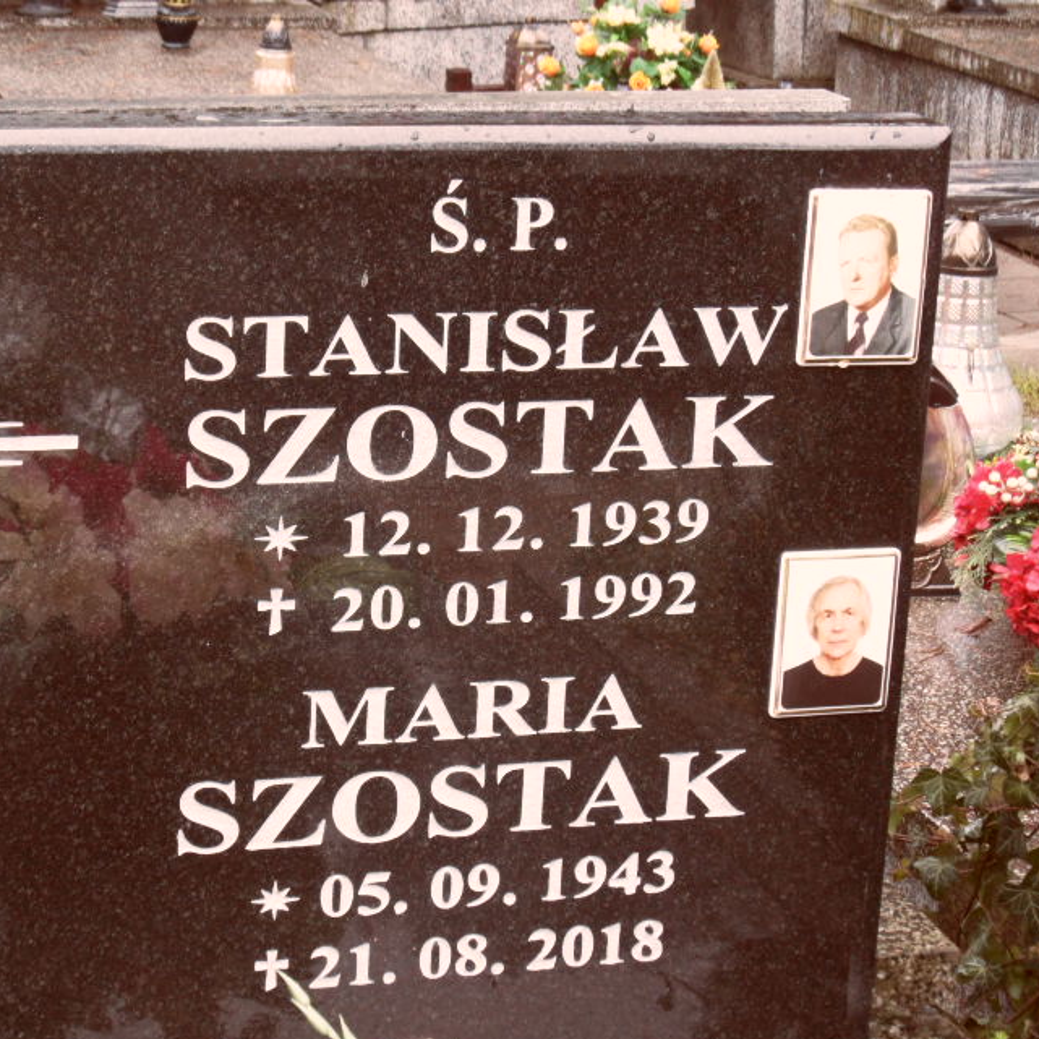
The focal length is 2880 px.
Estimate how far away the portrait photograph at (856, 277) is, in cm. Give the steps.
Opposite edges: (865, 189), (865, 363)
True size ≈ 11.6 cm
Size in the image = 363 - 189 = 174 px
Depth = focal length * true size / size in the image = 2880 * 11.6 / 174 = 192.0 cm
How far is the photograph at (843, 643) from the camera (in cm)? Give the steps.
Opposite edges: (834, 550), (834, 714)
True size ≈ 11.3 cm
Size in the image = 714 - 550 = 164 px
Depth = focal length * true size / size in the image = 2880 * 11.3 / 164 = 198.4 cm
